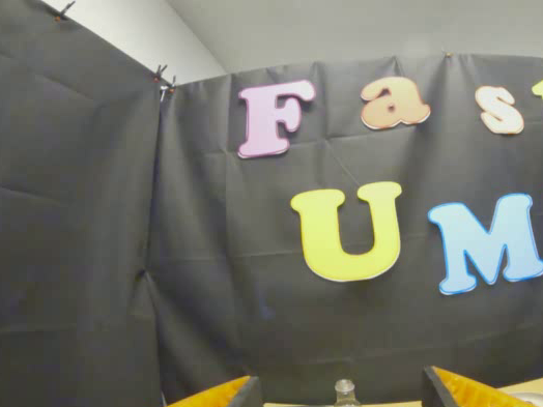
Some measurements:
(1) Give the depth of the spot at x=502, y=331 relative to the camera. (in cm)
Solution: 75.0
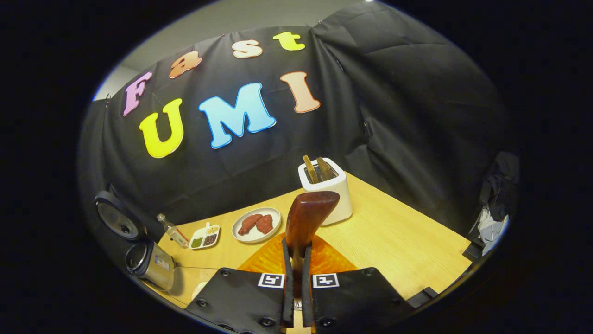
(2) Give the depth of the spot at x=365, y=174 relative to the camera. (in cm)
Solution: 88.1
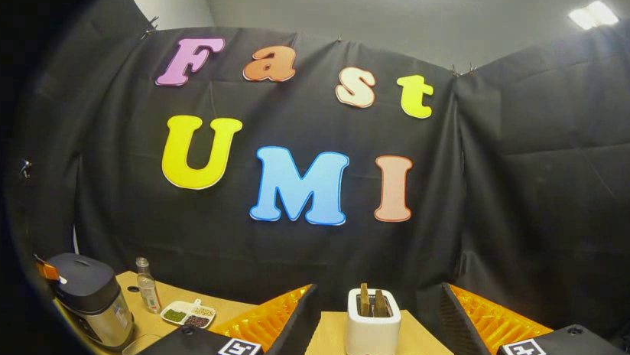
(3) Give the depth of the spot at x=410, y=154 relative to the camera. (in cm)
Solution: 105.8
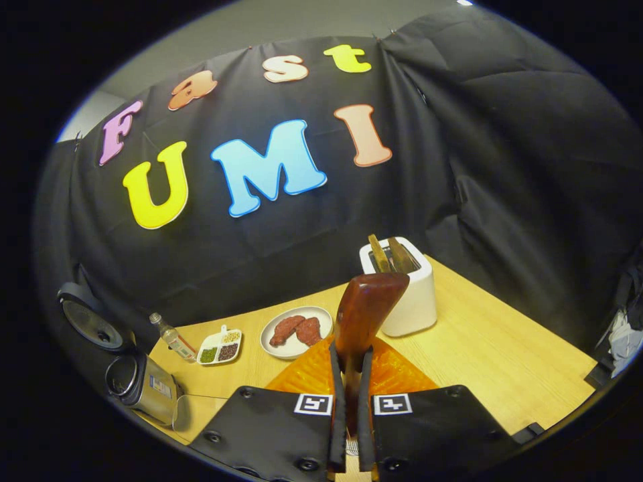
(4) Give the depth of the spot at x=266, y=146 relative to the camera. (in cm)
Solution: 71.5
